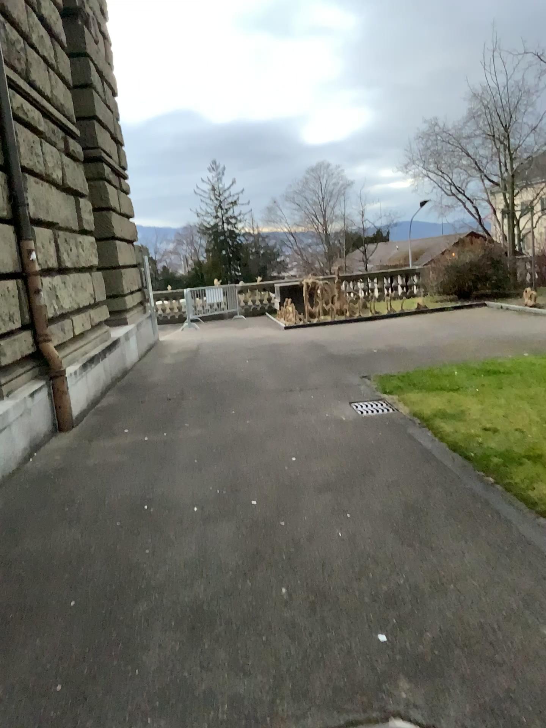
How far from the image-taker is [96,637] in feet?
8.50

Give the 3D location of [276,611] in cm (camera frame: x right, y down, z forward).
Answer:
(2, 115, 272)

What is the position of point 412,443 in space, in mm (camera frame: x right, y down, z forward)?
(1154, 719, 4969)

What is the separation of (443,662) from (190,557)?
147 centimetres

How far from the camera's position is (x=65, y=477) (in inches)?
184

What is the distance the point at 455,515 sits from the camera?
357cm

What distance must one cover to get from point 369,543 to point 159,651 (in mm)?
1310

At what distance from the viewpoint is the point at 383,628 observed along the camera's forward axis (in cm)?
253

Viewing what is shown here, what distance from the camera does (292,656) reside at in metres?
2.39

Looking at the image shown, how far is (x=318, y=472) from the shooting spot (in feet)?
14.7

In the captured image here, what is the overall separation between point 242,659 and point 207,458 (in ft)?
8.59

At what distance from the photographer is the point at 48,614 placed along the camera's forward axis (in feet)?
9.14

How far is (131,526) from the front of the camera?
3.71 m

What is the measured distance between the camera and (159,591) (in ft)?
9.65

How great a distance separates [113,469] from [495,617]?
10.3ft

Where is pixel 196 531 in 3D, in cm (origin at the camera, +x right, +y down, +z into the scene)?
(-45, 104, 359)
